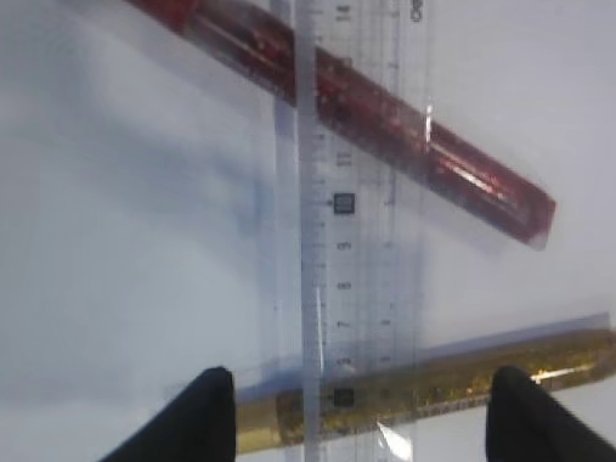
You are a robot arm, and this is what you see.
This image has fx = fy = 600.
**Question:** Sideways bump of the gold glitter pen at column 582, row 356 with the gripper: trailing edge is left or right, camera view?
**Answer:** left

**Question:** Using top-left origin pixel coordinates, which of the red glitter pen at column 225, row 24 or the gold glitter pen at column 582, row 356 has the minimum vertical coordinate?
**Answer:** the red glitter pen

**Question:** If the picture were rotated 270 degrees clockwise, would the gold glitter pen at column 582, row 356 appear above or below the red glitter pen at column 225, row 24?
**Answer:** above

